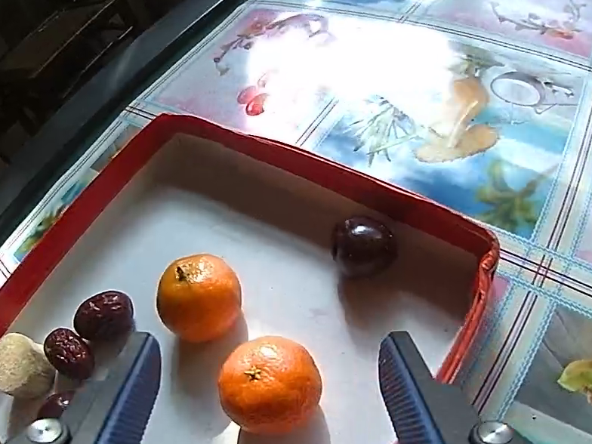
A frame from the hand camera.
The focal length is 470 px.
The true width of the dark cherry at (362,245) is 1 inch.
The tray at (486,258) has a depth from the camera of 6 inches.
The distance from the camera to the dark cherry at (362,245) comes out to 7 inches.
